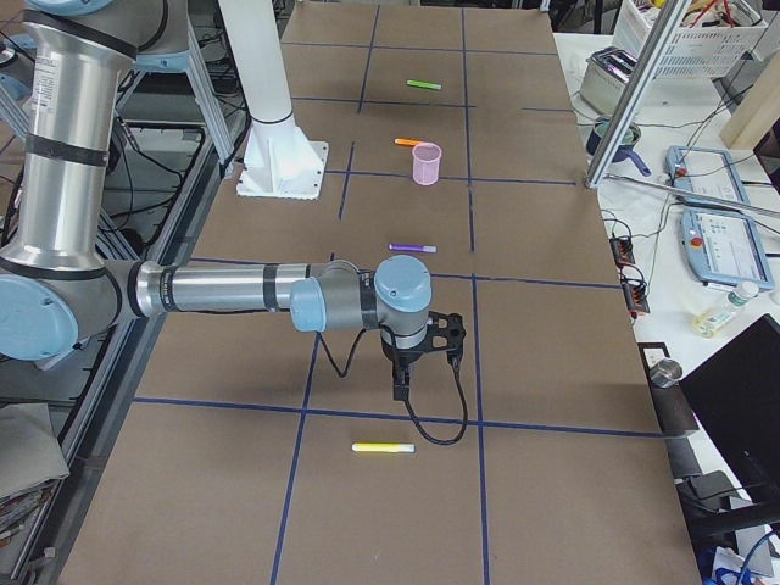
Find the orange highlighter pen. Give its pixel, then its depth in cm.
(397, 140), 157.2 cm
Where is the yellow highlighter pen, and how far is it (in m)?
(393, 447), 0.973 m
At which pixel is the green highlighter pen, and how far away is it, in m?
(416, 83), 1.777 m
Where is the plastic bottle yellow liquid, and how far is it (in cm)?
(708, 322), 121.3 cm
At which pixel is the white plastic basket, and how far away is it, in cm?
(692, 50), 187.7 cm
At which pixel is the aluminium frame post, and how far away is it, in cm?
(669, 20), 101.8 cm
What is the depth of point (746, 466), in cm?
88.1
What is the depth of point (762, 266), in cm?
136.4
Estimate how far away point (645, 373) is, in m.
1.081
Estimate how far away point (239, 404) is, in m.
1.034
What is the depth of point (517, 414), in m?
1.023
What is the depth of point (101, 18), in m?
0.519
